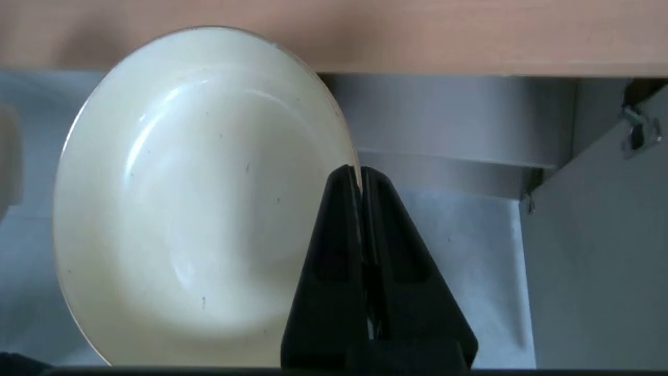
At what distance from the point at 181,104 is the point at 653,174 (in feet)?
1.19

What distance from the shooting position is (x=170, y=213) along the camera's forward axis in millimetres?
176

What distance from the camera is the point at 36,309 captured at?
59.6cm

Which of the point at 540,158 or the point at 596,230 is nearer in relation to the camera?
the point at 596,230

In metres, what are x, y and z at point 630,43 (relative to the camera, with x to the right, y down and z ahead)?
(0.183, -0.088, 0.208)

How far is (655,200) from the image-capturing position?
0.28m

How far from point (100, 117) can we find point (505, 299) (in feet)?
3.08

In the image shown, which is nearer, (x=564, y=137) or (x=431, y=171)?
(x=564, y=137)

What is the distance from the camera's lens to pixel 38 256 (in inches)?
22.83

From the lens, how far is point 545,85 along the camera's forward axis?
55.4 centimetres

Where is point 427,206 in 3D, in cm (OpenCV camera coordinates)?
(26.2, 5.5, 94.7)

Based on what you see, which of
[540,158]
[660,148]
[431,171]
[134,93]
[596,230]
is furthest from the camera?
[431,171]

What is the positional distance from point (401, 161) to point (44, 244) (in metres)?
0.75

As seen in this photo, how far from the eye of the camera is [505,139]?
1.831 feet

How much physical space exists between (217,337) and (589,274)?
0.44 m

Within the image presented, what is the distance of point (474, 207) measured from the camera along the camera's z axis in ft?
2.95

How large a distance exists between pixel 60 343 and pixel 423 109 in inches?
31.85

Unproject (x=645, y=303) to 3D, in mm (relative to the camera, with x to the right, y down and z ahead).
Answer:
(269, 101, 291)

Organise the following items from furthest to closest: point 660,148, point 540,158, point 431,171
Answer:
1. point 431,171
2. point 540,158
3. point 660,148

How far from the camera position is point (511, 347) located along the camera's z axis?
839 millimetres

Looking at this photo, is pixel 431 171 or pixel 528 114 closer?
pixel 528 114

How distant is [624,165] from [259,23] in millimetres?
376

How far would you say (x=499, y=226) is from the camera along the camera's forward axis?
87.8 cm
